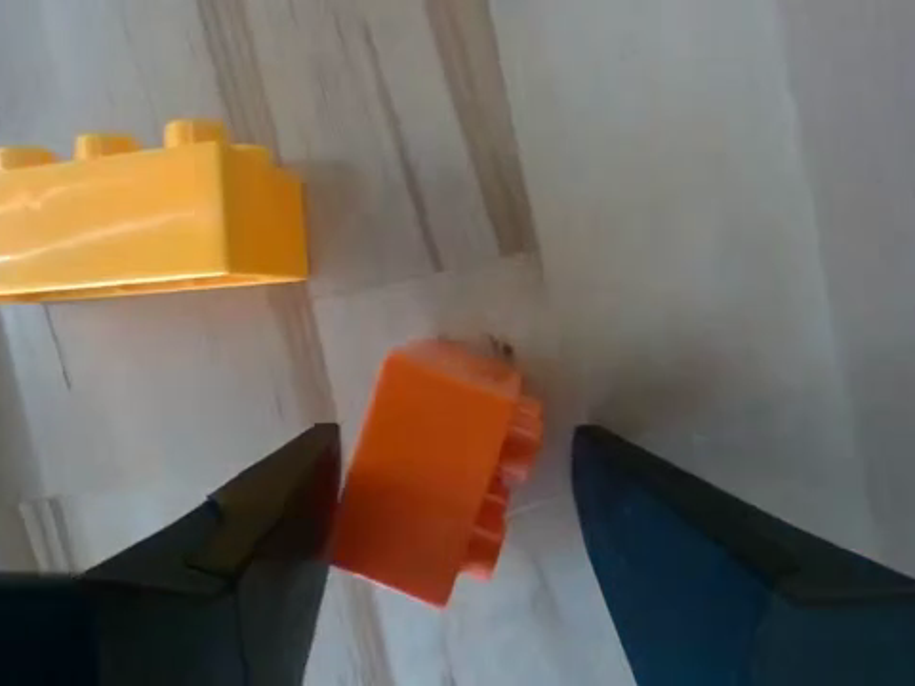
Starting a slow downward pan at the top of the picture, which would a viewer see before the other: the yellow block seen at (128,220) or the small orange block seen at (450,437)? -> The yellow block.
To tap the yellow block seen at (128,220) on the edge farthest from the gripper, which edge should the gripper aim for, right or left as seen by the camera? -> Left.
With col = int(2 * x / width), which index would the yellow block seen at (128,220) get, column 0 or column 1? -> Column 0.
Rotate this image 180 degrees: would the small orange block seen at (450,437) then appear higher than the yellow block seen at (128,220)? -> Yes.
